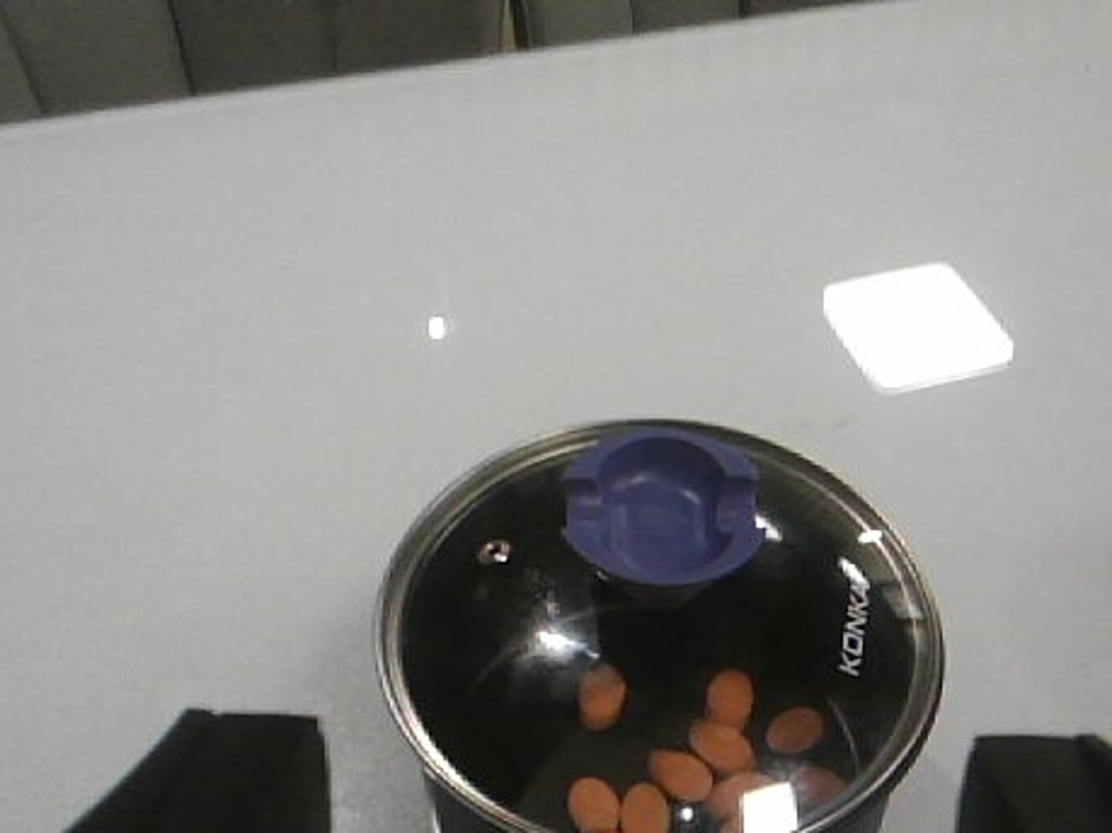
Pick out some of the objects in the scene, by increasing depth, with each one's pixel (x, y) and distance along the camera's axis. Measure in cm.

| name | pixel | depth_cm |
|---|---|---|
| orange oval piece | [725, 797] | 40.8 |
| orange oval piece | [684, 776] | 41.6 |
| orange oval piece | [723, 747] | 42.2 |
| orange oval piece | [795, 730] | 42.9 |
| orange oval piece | [730, 691] | 43.7 |
| orange oval piece | [602, 693] | 43.7 |

